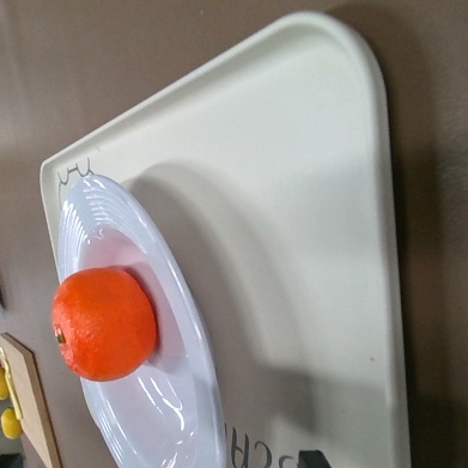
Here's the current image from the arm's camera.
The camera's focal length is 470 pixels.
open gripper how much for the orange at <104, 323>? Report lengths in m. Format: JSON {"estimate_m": 0.065}
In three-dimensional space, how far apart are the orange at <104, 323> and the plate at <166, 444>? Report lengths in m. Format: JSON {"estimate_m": 0.102}
